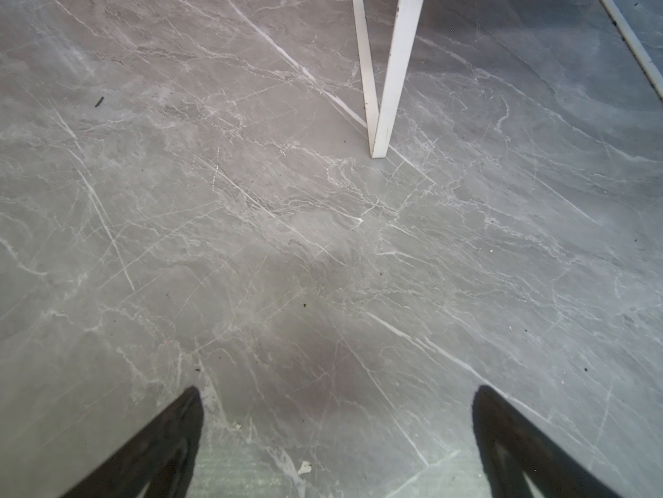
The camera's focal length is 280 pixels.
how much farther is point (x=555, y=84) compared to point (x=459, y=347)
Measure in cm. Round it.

8 centimeters.

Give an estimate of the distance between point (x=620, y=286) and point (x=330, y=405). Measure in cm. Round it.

22 centimeters.

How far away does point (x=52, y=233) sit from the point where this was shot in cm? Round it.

22 centimeters.

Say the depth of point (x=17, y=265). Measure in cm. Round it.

21 centimeters.

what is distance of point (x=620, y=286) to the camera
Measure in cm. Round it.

19 centimeters.

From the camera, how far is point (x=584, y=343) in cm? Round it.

18 centimeters.

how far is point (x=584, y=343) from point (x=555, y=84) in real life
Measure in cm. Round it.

23 centimeters.

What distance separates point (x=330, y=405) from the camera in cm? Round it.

17 centimeters.

